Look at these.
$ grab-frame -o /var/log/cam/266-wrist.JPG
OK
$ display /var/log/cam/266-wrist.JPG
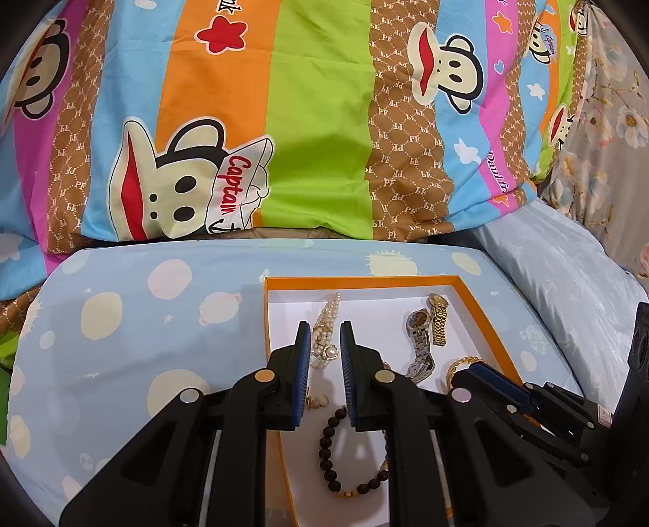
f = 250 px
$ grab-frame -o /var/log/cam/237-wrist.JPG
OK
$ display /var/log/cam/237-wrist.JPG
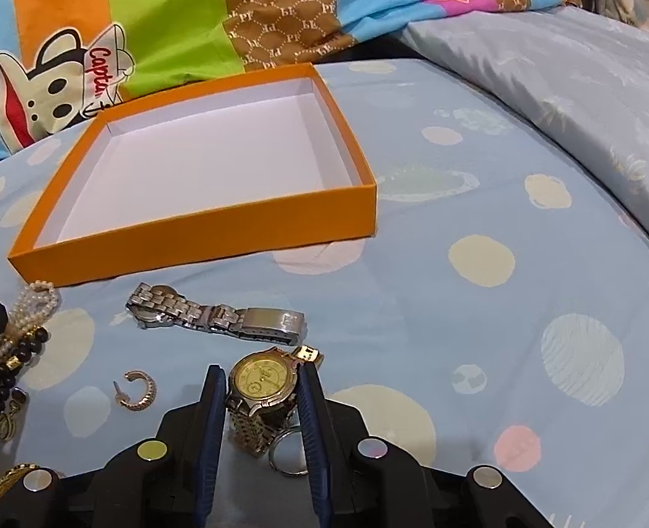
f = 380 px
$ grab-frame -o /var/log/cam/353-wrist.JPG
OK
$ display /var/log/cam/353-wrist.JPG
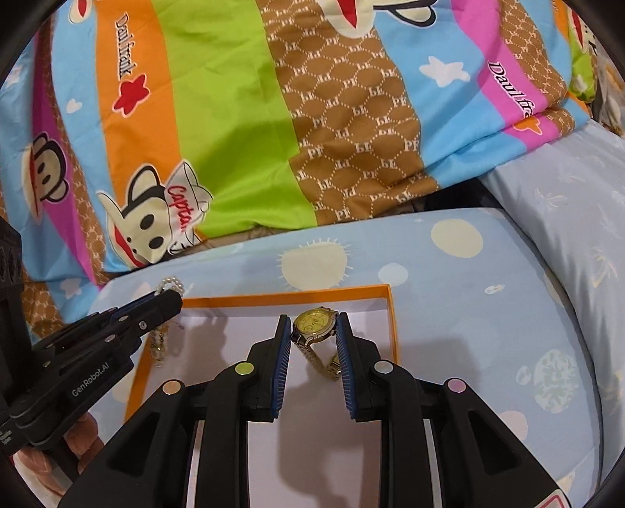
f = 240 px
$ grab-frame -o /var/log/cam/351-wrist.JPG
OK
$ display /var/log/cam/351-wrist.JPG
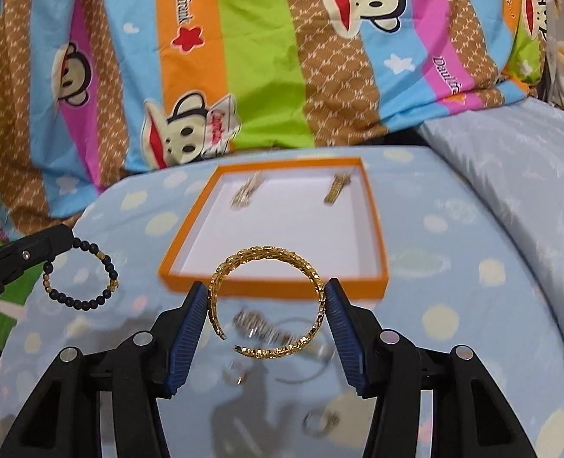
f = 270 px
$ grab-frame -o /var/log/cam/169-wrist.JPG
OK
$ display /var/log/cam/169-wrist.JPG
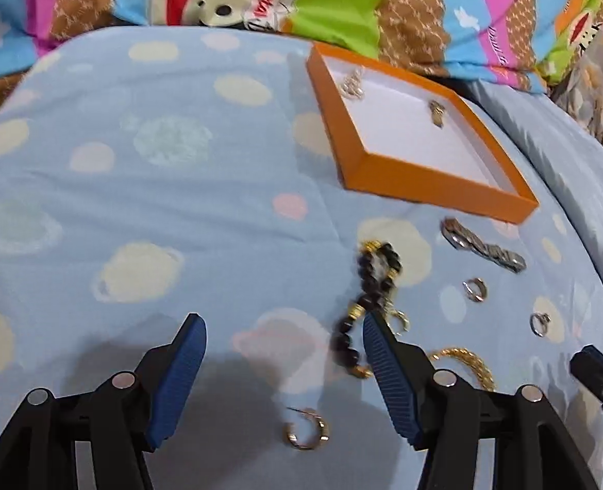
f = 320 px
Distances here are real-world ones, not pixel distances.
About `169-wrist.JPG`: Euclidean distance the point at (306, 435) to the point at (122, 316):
9 centimeters
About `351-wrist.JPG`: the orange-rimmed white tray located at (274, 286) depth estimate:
22 centimeters
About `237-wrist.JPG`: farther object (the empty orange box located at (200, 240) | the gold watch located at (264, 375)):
the empty orange box
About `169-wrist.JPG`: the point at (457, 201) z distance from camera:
23 centimeters
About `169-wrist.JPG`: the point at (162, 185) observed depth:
16 centimeters
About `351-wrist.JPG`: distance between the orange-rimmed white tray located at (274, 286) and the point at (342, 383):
10 centimeters
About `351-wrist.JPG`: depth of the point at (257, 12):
41 centimeters
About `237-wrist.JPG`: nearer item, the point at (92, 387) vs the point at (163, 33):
the point at (92, 387)
